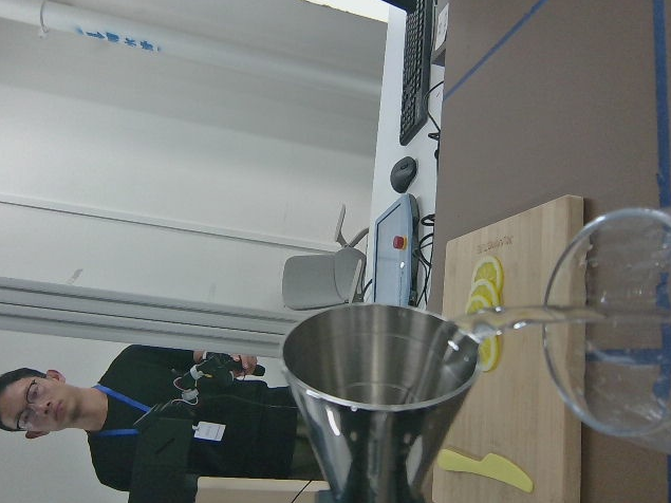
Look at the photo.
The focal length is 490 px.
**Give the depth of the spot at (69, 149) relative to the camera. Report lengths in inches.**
97.4 in

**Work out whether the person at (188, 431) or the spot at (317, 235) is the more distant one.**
The spot at (317, 235)

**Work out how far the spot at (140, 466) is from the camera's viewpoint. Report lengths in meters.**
1.134 m

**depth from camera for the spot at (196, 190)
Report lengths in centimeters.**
258.8 cm

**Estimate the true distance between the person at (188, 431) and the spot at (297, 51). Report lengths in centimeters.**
193.3 cm

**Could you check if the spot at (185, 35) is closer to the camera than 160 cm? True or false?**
False

